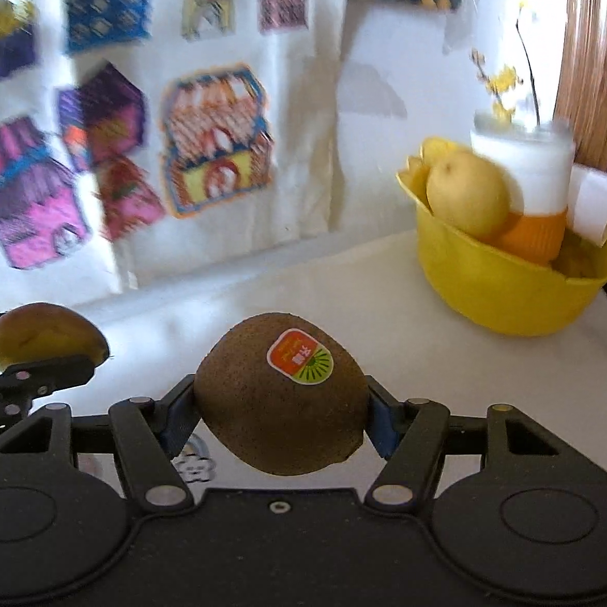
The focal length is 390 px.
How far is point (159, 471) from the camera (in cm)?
6.3
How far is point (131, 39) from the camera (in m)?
0.189
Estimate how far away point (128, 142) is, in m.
0.229
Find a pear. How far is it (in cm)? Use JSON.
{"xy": [466, 193], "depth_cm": 20.4}
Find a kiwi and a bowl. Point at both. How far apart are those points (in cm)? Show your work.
Kiwi: pixel (280, 394), depth ≈ 10.7 cm
Bowl: pixel (514, 292), depth ≈ 22.4 cm
Difference across the image ≈ 15.9 cm
Depth difference = 22.4 − 10.7 = 11.7 cm
Total distance = √(difference across the image² + depth difference²) = √(15.9² + 11.7²) = 19.7 cm
